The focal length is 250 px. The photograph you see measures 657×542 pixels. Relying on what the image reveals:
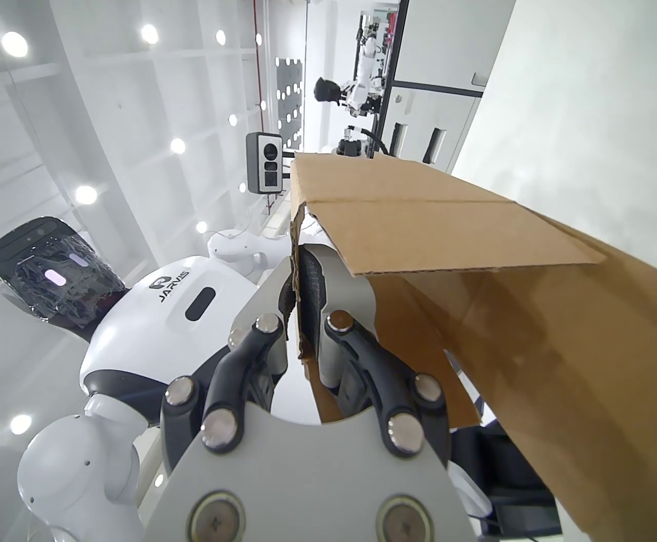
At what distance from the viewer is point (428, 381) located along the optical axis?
70 millimetres

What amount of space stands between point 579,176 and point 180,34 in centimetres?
554.6

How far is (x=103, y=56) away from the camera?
8.903ft

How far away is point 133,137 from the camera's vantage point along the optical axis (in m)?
3.239

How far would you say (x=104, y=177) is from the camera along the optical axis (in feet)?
9.824

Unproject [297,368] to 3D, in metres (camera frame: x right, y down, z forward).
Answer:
(-0.032, 0.165, 0.390)

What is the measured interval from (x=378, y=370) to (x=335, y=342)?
0.016 metres

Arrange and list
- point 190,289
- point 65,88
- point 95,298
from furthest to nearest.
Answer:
point 65,88
point 95,298
point 190,289

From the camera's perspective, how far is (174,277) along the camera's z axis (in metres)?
0.408

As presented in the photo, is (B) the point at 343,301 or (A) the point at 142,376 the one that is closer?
(B) the point at 343,301

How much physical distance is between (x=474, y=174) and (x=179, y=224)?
461.9 cm

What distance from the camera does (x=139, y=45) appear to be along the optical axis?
3138 mm

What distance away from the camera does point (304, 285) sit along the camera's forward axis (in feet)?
0.378

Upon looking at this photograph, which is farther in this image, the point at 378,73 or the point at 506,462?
the point at 378,73

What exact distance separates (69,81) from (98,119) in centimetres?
44.9

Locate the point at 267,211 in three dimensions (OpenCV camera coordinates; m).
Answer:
(-1.269, -1.291, 6.124)

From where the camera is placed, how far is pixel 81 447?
0.275m

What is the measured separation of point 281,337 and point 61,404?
4.266 m

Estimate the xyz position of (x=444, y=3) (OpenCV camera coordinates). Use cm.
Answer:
(34.2, -69.8, 59.0)

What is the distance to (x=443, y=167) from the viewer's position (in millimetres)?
857

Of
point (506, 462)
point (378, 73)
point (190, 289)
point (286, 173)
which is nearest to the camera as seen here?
point (286, 173)

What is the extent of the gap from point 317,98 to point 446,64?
1.497 m

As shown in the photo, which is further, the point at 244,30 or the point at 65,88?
the point at 244,30
